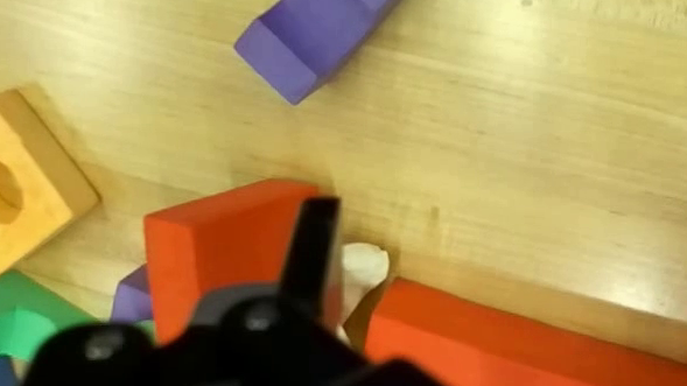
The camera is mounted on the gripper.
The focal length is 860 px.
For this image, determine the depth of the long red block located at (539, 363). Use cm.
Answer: 38.0
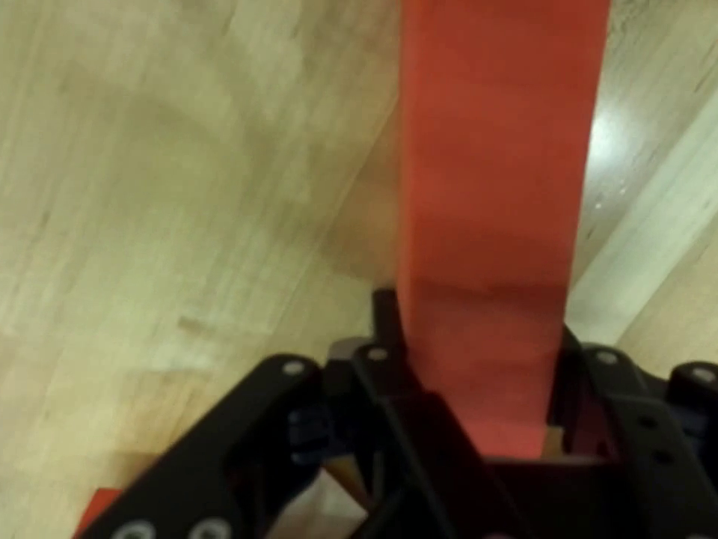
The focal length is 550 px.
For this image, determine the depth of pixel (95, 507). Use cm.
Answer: 16.6
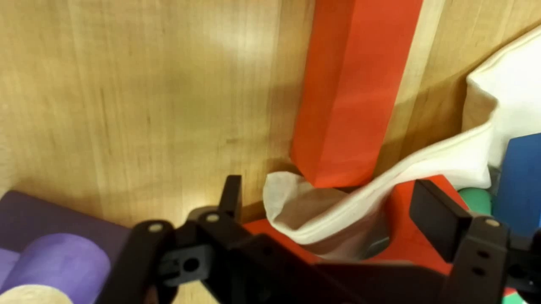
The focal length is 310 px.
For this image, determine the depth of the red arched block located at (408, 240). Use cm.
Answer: 18.5
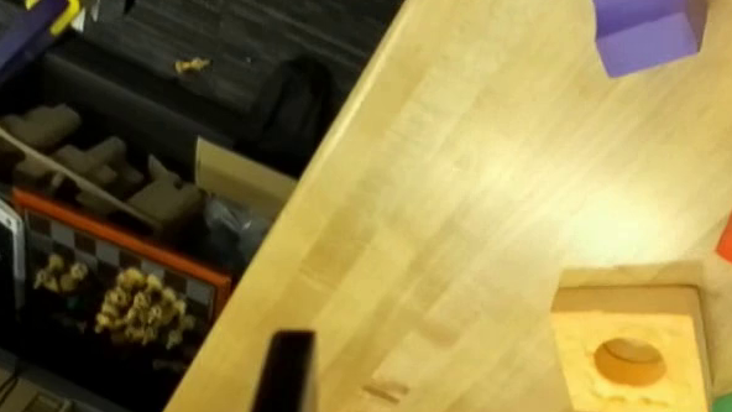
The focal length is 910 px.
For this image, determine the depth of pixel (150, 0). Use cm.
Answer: 172.7
